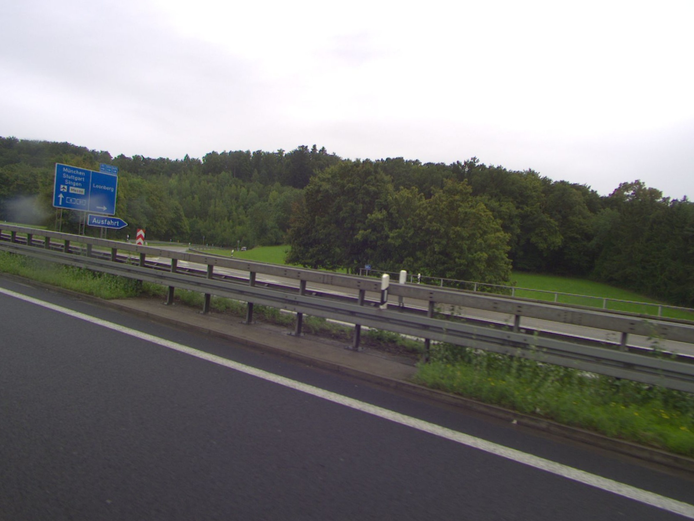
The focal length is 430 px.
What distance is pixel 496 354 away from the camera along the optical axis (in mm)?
6810

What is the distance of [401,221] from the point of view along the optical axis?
30.3 metres

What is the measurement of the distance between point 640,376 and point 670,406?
44 cm

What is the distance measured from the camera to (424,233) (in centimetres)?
2907

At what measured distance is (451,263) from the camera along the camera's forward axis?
2741 cm

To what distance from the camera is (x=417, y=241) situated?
28908 millimetres

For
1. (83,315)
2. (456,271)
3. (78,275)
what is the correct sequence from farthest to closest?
1. (456,271)
2. (78,275)
3. (83,315)

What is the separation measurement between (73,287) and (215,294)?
194 inches

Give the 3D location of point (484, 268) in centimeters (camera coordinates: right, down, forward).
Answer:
(845, 49, 2620)

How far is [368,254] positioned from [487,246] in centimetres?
852

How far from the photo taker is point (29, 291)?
10732 millimetres

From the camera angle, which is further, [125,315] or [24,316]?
[125,315]

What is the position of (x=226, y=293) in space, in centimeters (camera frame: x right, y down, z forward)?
(-250, 66, 888)

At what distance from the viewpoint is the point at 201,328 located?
833 centimetres

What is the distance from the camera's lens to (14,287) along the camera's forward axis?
11089 millimetres

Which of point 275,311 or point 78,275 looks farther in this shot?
point 78,275

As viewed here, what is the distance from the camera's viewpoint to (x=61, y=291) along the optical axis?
11.3m

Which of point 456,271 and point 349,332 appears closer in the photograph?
point 349,332

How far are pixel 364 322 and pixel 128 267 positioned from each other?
6.90m

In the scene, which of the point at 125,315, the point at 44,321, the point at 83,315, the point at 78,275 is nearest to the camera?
the point at 44,321

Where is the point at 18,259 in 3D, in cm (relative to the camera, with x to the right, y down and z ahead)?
(-1066, -3, 1389)

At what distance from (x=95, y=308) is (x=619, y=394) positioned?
386 inches

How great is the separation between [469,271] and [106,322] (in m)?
22.9
